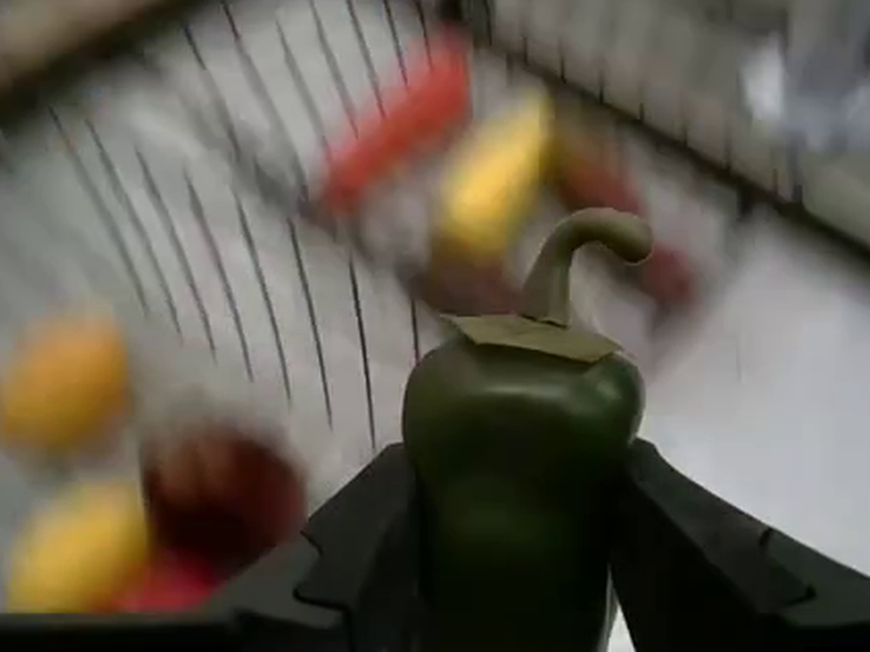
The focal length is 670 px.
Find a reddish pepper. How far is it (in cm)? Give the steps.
Location: (424, 114)
Edge pixels: (322, 207), (467, 61)
Apparent size = √((467 - 322)² + (207 - 61)²) = 206 px
Actual size ≈ 13.5 cm
Distance = focal length · actual size / apparent size = 670 · 13.5 / 206 = 43.9 cm
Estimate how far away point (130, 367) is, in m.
0.385
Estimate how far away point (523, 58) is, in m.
0.476
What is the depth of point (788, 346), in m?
0.348
